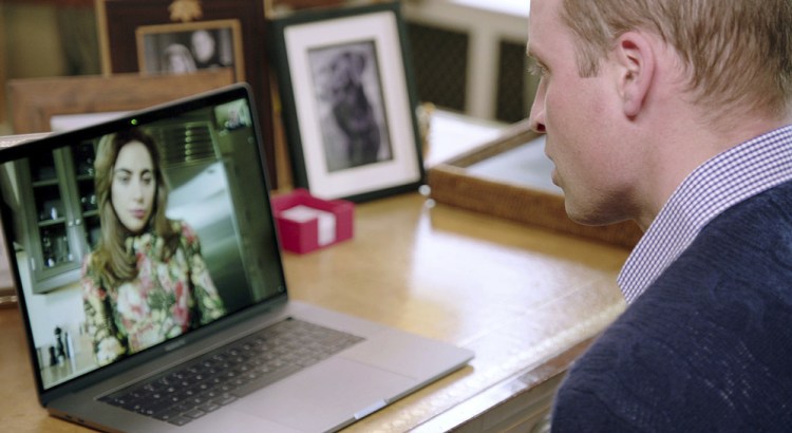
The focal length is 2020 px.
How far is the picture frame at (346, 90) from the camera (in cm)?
270.2
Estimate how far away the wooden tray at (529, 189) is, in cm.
269.2
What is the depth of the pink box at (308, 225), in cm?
257.2
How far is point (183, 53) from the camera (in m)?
2.60
